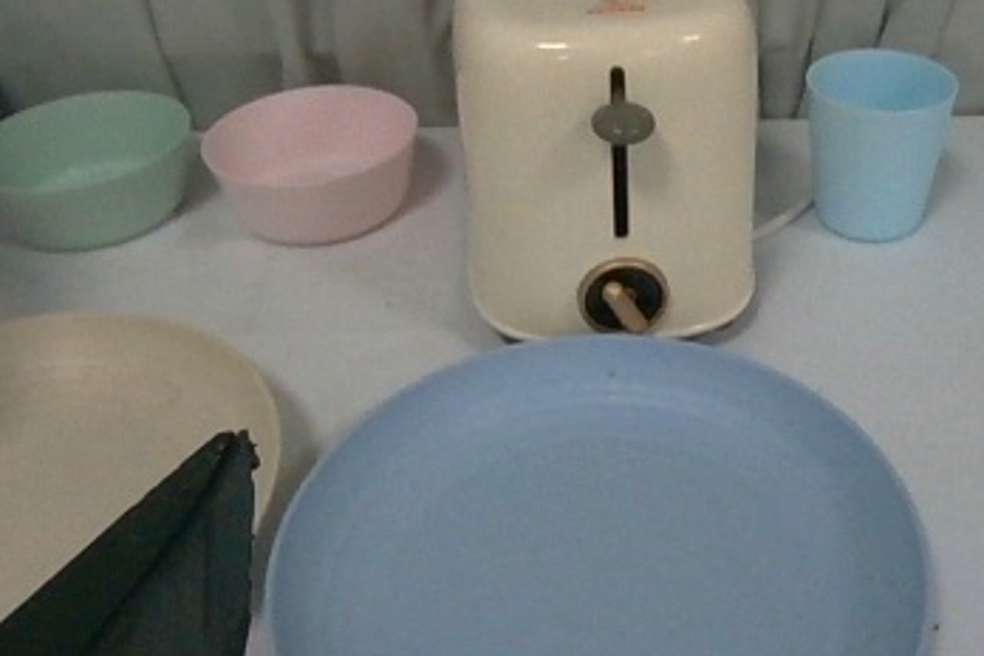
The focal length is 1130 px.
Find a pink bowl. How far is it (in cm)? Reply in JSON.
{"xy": [329, 142], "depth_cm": 67.2}
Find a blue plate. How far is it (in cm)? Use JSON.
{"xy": [598, 589], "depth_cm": 39.9}
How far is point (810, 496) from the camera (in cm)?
42.8
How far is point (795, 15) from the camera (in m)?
0.660
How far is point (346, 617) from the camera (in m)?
0.388
